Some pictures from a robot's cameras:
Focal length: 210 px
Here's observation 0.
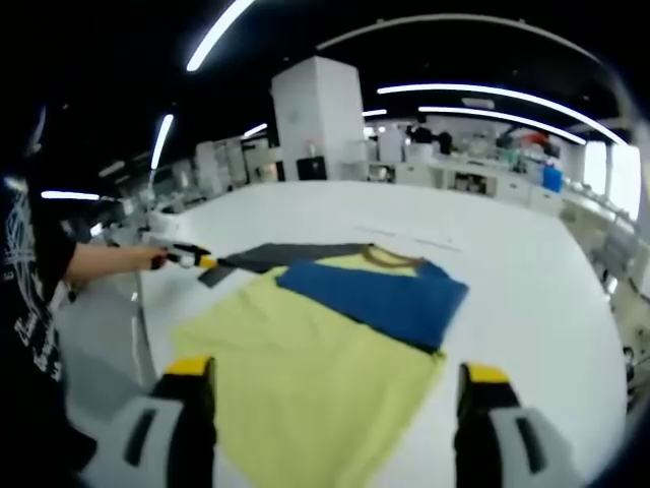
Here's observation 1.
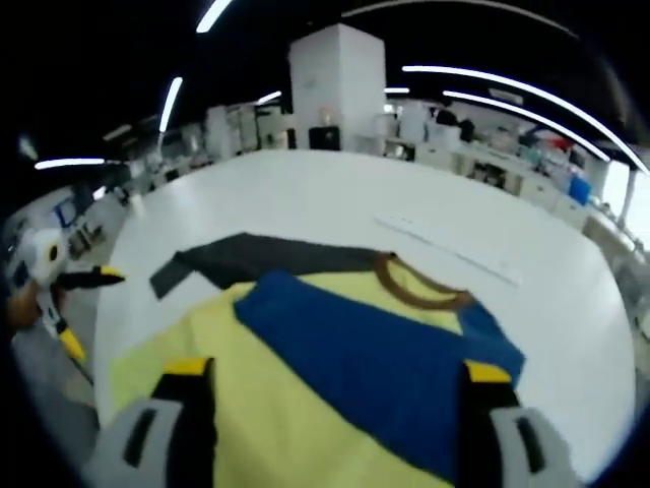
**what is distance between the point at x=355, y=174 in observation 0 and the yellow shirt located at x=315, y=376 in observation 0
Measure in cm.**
approx. 316 centimetres

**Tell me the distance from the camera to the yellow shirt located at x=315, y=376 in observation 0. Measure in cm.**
approx. 22 centimetres

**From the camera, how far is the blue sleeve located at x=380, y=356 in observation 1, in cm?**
approx. 18 centimetres

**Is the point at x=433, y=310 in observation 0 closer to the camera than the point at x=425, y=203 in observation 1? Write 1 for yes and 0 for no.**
1

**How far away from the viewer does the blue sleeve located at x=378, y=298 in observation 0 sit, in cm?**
approx. 32 centimetres

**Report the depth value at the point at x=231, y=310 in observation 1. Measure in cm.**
approx. 23 centimetres

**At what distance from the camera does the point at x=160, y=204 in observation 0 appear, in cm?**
approx. 385 centimetres

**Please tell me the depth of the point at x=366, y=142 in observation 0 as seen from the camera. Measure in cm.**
approx. 238 centimetres

